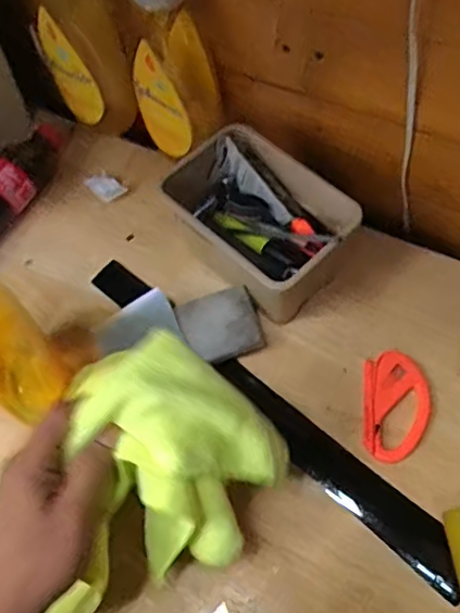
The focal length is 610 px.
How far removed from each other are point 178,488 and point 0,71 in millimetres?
558

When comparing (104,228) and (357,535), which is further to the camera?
(104,228)

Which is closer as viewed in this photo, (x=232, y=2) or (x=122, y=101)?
(x=232, y=2)

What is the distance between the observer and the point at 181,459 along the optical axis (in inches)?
14.71

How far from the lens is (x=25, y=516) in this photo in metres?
0.357

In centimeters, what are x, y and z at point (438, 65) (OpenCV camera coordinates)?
(17.0, -19.6, 47.8)

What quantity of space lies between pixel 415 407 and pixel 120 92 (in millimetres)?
431

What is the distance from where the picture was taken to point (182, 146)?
61.9 cm

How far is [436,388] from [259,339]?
0.162 metres

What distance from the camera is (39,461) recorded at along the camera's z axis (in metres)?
0.367

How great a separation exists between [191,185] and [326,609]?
1.204ft

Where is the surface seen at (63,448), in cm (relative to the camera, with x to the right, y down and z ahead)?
(-9.9, 8.5, 37.2)

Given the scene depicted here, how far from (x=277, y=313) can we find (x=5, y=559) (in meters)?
0.297

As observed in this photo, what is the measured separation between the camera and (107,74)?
2.037ft

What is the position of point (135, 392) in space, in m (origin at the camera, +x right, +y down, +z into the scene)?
(-0.056, 0.052, 0.369)

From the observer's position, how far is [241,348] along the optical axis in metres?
0.539

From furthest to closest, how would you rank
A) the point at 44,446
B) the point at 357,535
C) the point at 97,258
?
the point at 97,258 → the point at 357,535 → the point at 44,446

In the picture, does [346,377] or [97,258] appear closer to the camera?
[346,377]

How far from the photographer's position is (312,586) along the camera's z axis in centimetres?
46.4

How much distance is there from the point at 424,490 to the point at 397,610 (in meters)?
0.092

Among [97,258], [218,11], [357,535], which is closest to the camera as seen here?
[357,535]

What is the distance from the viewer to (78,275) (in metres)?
0.601

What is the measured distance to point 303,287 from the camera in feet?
1.899
